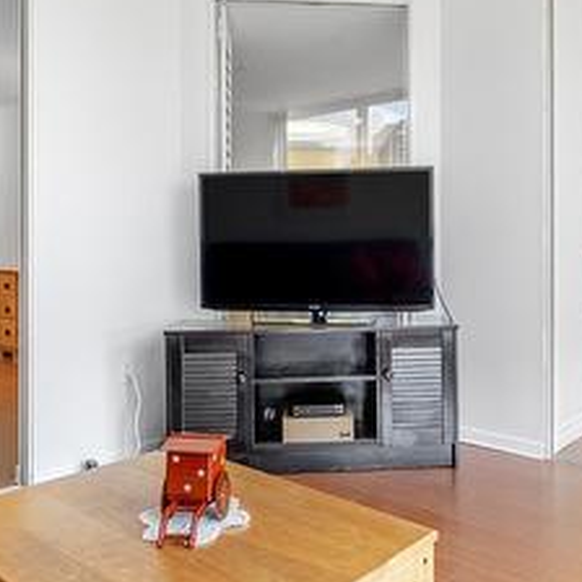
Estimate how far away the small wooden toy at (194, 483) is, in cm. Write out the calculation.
Edge pixels: (201, 434), (191, 547)
True size ~ 24.8 cm
Size in the image = sqrt((201 - 191)**2 + (547 - 434)**2) = 113 px
Focal length ~ 660 px
Depth = focal length * true size / size in the image = 660 * 24.8 / 113 = 144.8 cm
